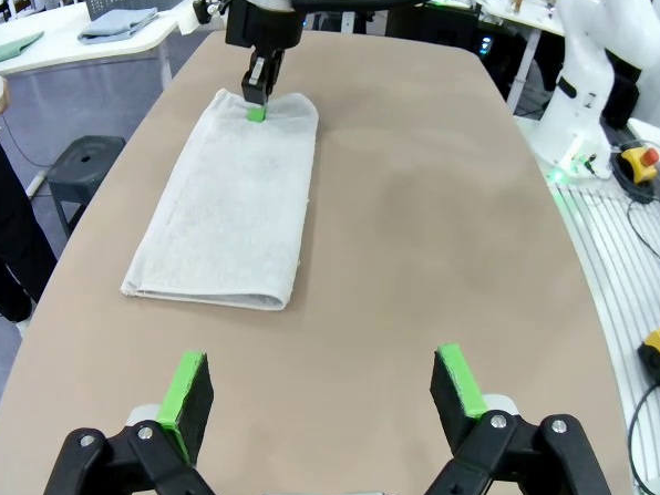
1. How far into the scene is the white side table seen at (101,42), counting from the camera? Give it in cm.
78.6 cm
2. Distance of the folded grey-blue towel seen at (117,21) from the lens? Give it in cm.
78.0 cm
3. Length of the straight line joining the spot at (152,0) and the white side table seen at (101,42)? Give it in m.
0.229 m
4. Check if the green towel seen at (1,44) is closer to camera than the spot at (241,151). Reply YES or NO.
NO
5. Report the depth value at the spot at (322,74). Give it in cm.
65.9 cm
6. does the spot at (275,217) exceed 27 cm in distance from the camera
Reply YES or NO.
YES
